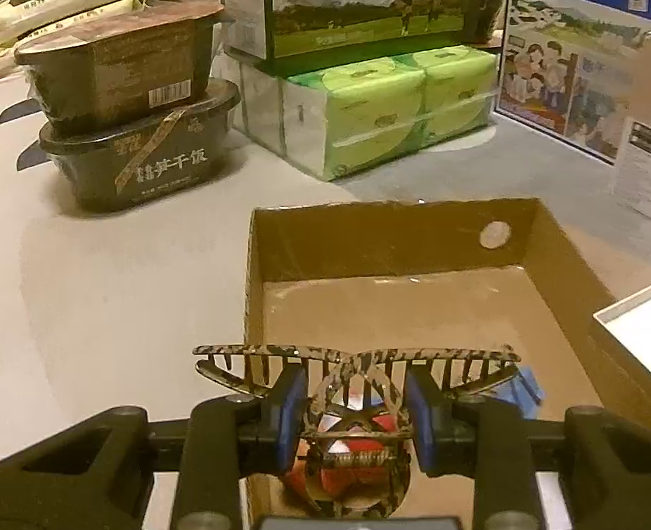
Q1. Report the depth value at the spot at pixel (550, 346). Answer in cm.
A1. That's 32.6 cm.

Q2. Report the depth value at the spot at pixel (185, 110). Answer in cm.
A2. That's 45.8 cm.

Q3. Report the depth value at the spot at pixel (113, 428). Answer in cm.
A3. That's 8.9 cm.

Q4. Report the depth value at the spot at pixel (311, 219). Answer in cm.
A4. That's 35.1 cm.

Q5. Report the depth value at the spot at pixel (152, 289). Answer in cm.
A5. That's 38.3 cm.

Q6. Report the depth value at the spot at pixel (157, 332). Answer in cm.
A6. That's 34.9 cm.

